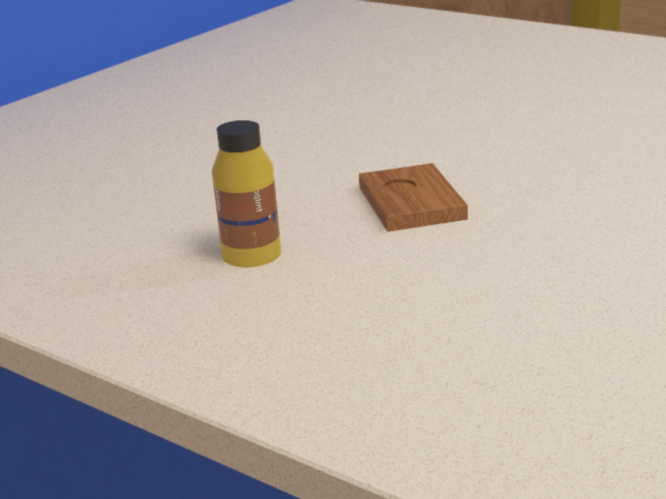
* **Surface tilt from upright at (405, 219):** 1 deg
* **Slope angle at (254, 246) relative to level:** 89 deg
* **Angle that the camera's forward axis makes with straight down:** 64 deg
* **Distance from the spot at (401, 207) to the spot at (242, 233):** 13.2 centimeters
